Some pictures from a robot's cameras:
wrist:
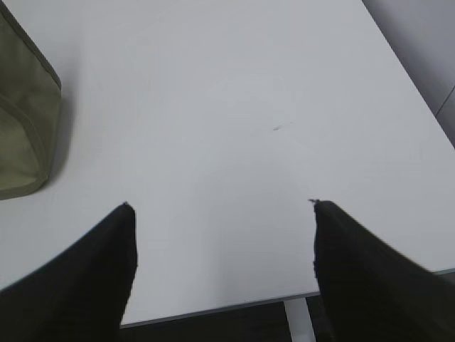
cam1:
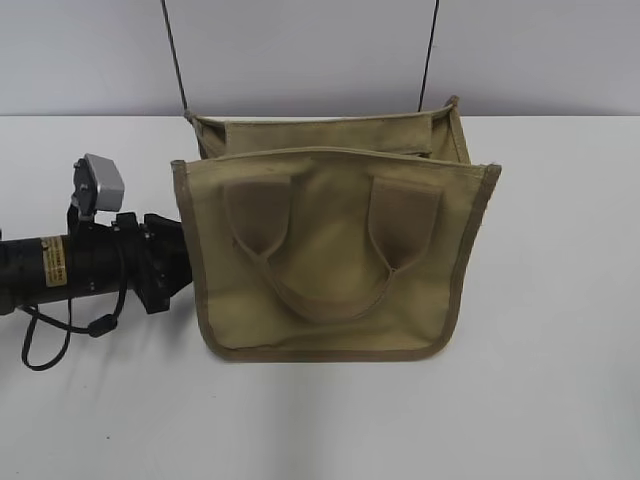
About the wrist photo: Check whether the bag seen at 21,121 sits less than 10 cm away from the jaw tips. no
